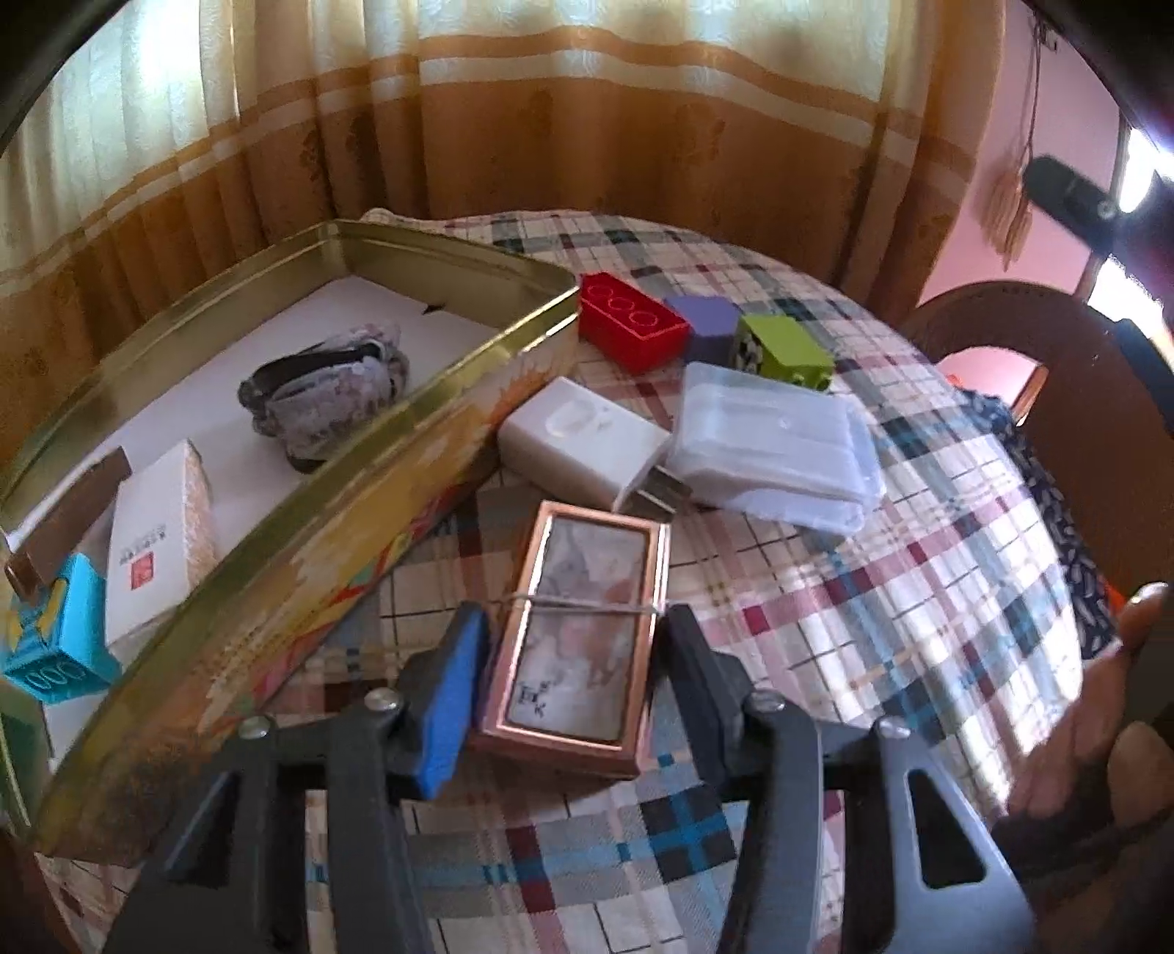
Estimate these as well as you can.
Q1. I want to know how far the purple block located at (715, 316) is from the copper-framed rectangular box located at (572, 541). (Unit: metres)
A1. 0.147 meters

Q2. distance camera the purple block
(Unit: metres)
A2. 0.198 meters

Q3. Would you mind estimating how wide the copper-framed rectangular box located at (572, 541) is in metres?
A3. 0.035 meters

